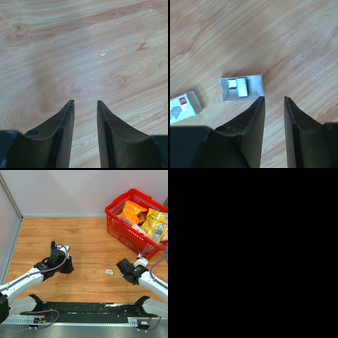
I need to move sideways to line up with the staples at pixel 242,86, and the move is 3 cm to the left.
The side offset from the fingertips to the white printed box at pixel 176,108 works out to 12 cm to the left.
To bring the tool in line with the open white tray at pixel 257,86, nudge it left.
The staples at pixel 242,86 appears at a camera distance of 19 cm.
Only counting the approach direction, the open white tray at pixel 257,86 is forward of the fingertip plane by 4 cm.
